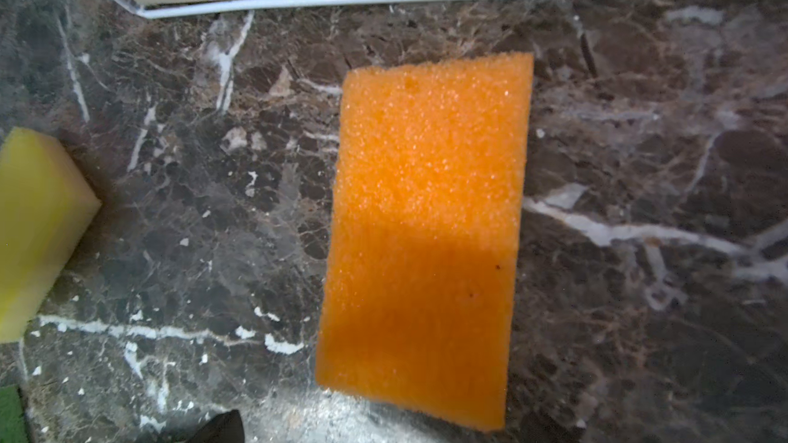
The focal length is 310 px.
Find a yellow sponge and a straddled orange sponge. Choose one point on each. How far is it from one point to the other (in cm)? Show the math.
Yellow sponge: at (36, 204), depth ~ 17.9 cm
Straddled orange sponge: at (417, 308), depth ~ 10.6 cm
Difference across the image ~ 21.9 cm
Depth difference = 17.9 - 10.6 = 7.3 cm
Straight-line distance = sqrt(difference across the image**2 + depth difference**2) = sqrt(21.9**2 + 7.3**2) = 23.1 cm
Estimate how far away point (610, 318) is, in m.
0.106
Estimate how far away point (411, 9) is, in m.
0.135
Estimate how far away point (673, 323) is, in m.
0.101
